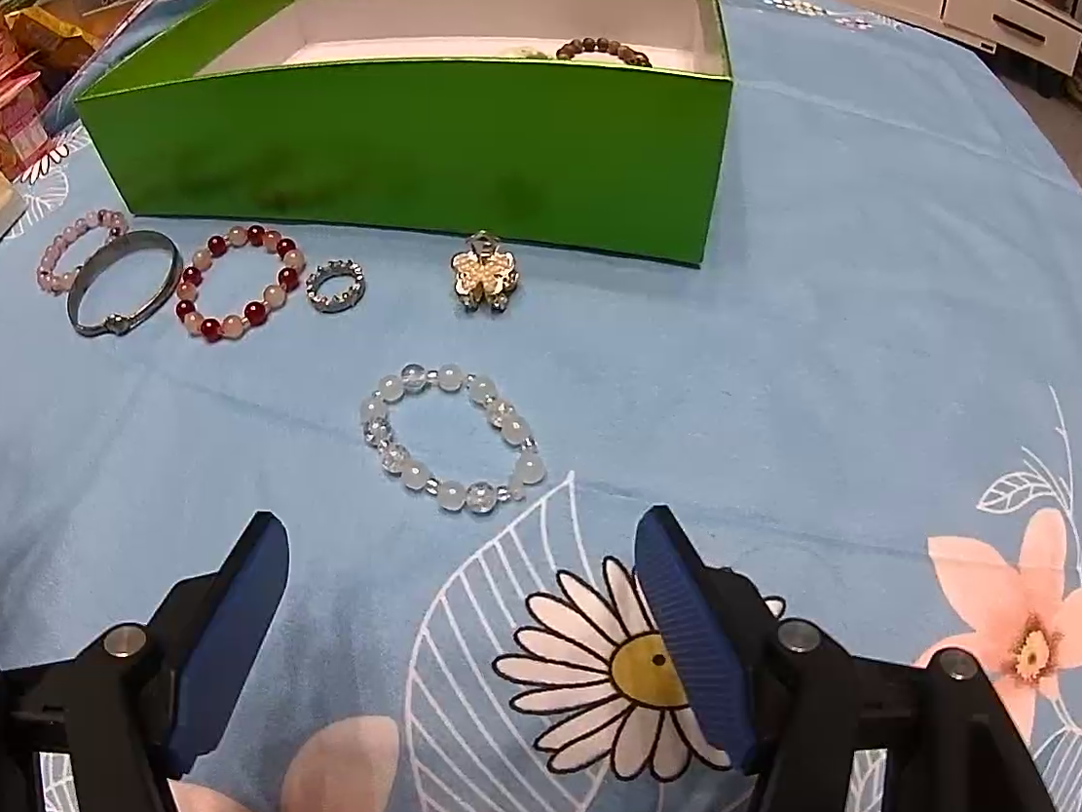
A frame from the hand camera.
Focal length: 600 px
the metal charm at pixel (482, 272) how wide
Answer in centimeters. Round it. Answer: 2cm.
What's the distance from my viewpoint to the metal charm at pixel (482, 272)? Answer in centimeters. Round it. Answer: 19cm.
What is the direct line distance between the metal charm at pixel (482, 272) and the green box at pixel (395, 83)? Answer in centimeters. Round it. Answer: 7cm.
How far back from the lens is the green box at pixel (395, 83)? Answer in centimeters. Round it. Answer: 18cm.
